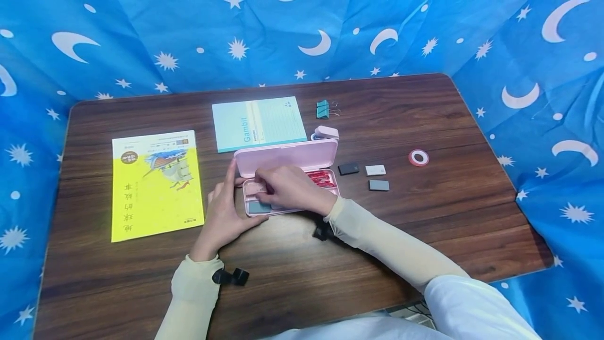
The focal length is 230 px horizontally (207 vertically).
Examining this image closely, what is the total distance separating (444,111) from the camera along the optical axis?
2.041ft

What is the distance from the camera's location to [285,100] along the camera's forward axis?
584 mm

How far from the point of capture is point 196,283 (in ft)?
1.185

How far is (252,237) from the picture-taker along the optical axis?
0.462 metres

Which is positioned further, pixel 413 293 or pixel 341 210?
pixel 413 293

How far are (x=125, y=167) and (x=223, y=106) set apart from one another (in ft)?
0.852

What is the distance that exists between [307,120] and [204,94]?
0.948 feet

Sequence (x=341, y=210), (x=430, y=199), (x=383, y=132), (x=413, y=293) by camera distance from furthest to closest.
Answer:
1. (x=383, y=132)
2. (x=430, y=199)
3. (x=413, y=293)
4. (x=341, y=210)

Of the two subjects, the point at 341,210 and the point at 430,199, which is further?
the point at 430,199

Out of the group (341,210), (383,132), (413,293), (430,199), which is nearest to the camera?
(341,210)

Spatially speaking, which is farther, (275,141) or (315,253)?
(275,141)

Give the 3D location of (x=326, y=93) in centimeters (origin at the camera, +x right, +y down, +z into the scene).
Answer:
(7.4, -22.7, 60.8)

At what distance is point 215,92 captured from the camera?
59.5 cm

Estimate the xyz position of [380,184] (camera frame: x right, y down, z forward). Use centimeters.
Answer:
(18.4, 3.6, 51.3)

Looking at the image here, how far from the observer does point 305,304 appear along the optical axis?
16.56 inches

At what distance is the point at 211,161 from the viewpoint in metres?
0.508

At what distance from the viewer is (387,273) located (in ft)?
1.494

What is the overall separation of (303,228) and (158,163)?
347 mm

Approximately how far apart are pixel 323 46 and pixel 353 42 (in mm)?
69

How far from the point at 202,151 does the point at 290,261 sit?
0.326 meters

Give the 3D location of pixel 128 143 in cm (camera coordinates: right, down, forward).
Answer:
(-37.2, -6.3, 49.4)

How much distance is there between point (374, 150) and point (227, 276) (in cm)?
42.7

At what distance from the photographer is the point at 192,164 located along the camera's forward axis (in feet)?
1.618
